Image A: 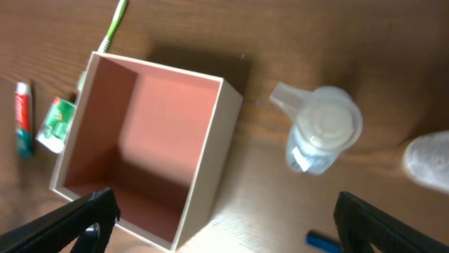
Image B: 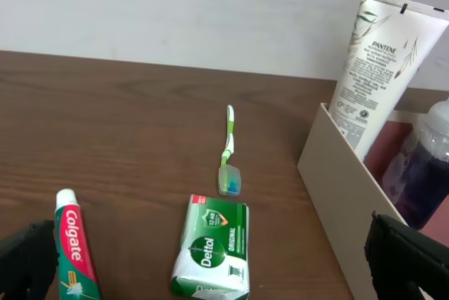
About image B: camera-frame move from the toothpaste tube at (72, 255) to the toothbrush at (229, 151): 12.9 centimetres to the right, 6.2 centimetres up and 16.2 centimetres forward
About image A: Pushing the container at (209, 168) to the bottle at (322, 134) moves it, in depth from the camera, closer
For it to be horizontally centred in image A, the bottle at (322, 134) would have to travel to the left.
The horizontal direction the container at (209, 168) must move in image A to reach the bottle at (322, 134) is right.
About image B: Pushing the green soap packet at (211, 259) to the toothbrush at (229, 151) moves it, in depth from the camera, farther
